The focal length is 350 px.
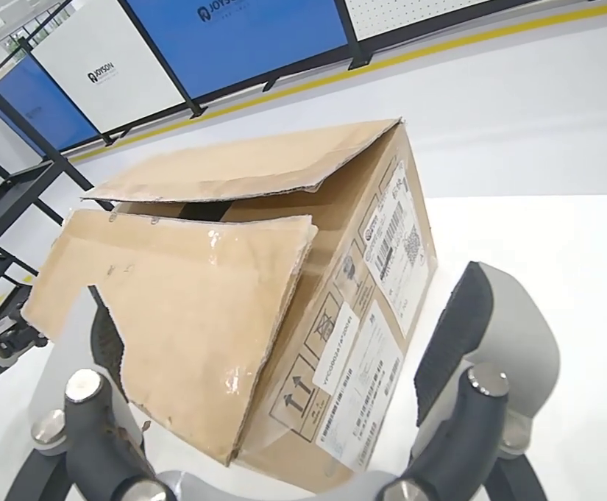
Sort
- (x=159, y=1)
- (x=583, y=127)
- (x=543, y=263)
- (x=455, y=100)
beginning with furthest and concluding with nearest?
(x=159, y=1) → (x=455, y=100) → (x=583, y=127) → (x=543, y=263)

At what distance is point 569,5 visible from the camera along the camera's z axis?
173.1 centimetres

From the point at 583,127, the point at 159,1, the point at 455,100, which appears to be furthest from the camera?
the point at 159,1

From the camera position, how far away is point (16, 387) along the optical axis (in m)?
0.54

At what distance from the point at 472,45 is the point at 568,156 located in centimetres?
102.5

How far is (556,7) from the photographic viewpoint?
1.76m

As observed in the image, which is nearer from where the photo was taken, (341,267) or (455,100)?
(341,267)

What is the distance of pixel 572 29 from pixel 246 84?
2.02 meters

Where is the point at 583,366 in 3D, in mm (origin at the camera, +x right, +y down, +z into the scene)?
(201, 85, 254)

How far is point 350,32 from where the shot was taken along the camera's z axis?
2.19 m

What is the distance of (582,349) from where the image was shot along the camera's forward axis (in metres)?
0.26

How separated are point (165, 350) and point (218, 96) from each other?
3003mm

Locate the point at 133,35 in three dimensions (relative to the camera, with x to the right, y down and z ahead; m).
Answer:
(-1.267, -1.566, 2.567)

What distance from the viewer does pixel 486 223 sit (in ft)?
1.20

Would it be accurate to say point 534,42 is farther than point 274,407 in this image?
Yes

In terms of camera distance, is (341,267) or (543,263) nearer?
(341,267)

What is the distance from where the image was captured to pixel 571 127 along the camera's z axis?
1.24 metres

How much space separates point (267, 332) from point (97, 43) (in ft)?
11.17

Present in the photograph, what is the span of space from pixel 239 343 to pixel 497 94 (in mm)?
1742

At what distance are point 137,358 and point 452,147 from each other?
1475 millimetres

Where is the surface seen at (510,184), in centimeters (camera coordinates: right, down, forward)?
(68.8, -20.6, 120.4)

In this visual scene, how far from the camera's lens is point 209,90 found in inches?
111.17

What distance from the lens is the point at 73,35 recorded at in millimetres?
2679
